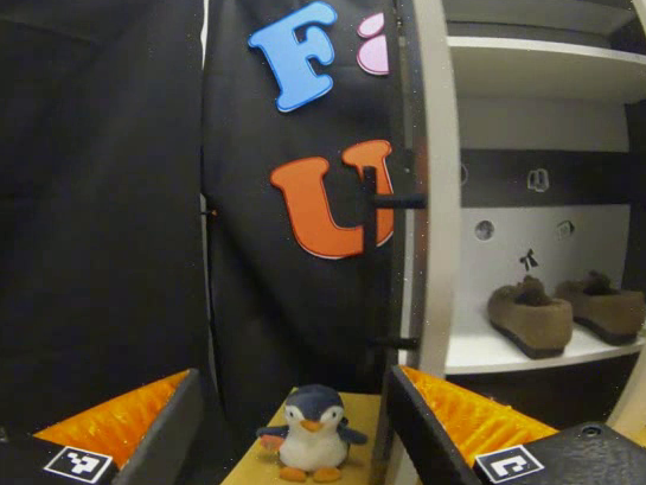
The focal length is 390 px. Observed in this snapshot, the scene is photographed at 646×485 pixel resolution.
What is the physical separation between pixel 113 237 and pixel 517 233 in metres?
0.712

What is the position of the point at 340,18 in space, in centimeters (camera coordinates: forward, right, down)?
(71.0, 4.9, -56.5)

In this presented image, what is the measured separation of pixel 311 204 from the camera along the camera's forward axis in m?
0.795

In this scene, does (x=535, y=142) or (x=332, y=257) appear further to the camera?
(x=332, y=257)

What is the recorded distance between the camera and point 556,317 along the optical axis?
0.364m

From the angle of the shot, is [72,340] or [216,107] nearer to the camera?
[72,340]

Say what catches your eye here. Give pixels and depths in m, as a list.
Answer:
- penguin toy (312,448): 0.474 m
- shoe cabinet (548,167): 0.565 m

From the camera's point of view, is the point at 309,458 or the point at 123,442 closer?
the point at 123,442

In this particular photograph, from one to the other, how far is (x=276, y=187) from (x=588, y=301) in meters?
0.644

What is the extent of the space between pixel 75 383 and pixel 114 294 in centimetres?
21.3

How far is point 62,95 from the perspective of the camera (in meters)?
0.464

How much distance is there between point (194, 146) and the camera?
0.773 m

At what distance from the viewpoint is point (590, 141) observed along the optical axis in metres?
0.536

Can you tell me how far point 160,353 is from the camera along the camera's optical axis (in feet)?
2.414

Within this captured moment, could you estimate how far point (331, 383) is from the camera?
2.803 feet

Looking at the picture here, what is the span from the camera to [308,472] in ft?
1.635

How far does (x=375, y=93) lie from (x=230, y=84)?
0.334 metres

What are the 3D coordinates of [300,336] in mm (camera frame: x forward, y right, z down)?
(847, -49, 246)
